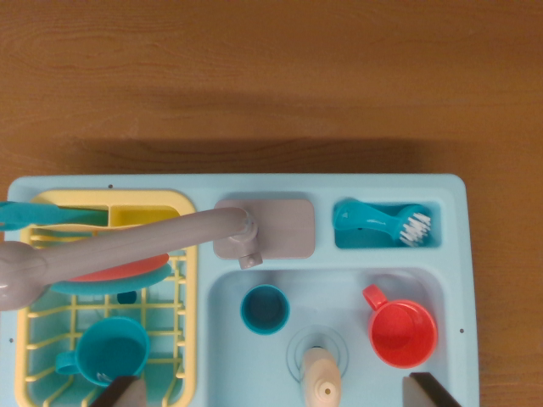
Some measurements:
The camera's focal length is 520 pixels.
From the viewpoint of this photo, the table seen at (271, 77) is 556 mm away.
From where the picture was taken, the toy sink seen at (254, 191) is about 437 mm away.
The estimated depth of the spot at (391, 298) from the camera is 500 mm.
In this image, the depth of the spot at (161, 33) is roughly 559 mm.
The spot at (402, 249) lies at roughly 442 mm from the camera.
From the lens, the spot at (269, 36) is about 560 mm away.
